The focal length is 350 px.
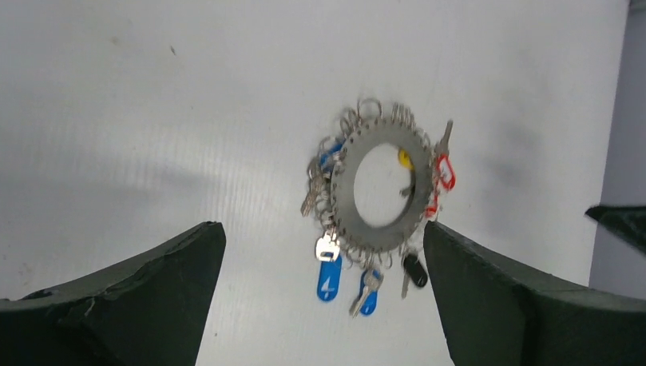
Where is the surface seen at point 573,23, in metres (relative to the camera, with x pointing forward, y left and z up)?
(0.563, -0.413, 0.262)

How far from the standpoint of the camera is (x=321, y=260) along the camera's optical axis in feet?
1.045

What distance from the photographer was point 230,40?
0.880 feet

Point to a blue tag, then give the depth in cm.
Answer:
(328, 280), 32.2 cm

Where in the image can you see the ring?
(346,200)

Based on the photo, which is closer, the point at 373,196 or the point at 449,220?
the point at 373,196

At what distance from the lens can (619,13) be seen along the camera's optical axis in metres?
0.661

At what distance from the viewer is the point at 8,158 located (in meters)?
0.203

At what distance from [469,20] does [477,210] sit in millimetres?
234

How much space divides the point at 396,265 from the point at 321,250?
98mm

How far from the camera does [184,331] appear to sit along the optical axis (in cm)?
10.9

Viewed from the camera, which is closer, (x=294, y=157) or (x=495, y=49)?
(x=294, y=157)

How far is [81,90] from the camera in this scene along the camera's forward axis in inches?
8.67

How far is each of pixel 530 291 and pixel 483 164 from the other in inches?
16.00

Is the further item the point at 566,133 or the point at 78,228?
the point at 566,133

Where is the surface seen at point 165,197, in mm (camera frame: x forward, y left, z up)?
(249, 113, -11)

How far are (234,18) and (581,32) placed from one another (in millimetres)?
609

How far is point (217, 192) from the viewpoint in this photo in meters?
0.268

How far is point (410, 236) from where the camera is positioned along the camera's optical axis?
1.235ft
